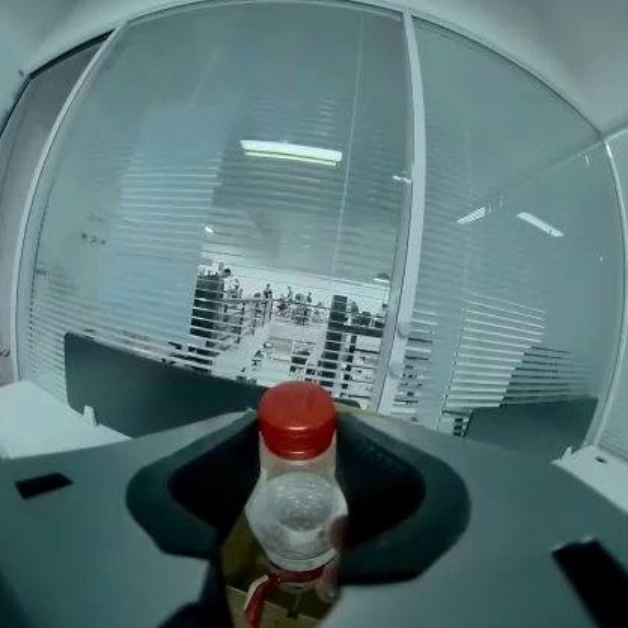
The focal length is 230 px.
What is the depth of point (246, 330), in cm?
54.0
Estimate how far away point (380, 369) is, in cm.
50.4
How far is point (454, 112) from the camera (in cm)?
47.8
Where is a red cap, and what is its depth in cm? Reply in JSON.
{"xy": [298, 419], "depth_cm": 7.9}
